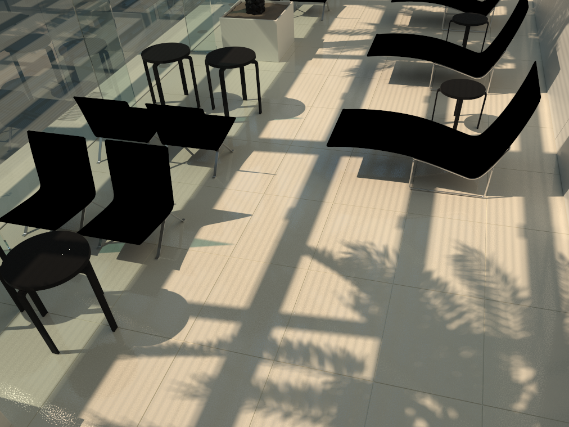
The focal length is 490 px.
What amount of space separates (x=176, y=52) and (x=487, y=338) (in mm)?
5614

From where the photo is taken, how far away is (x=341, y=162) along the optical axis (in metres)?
6.33

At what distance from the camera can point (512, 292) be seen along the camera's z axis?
4.42 m

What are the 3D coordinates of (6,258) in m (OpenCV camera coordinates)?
(-2.21, 0.36, 3.90)

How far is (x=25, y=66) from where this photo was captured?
5.77 metres

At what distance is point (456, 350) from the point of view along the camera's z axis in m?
3.91

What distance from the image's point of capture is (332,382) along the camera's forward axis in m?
3.71

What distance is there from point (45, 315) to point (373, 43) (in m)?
6.25

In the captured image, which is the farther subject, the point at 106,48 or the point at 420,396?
the point at 106,48

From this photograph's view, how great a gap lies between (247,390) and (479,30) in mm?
8594

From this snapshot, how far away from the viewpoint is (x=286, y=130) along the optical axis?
703cm

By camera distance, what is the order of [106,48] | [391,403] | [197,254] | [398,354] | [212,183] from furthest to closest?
[106,48] → [212,183] → [197,254] → [398,354] → [391,403]

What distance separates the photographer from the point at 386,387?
3.65 m

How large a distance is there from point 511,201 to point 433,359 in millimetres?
2482

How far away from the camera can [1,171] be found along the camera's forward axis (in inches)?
217

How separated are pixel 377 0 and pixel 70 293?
9436 mm

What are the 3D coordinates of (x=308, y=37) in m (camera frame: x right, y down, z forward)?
(0.44, -3.19, 9.85)

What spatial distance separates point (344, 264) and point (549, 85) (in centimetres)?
490

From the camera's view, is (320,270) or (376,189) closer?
(320,270)

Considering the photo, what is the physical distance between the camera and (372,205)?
18.3 feet

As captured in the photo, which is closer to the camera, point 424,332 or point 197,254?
point 424,332

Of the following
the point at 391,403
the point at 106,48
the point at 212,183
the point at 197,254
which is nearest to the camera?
the point at 391,403

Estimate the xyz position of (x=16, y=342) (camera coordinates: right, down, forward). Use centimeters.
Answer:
(-236, 112, 417)
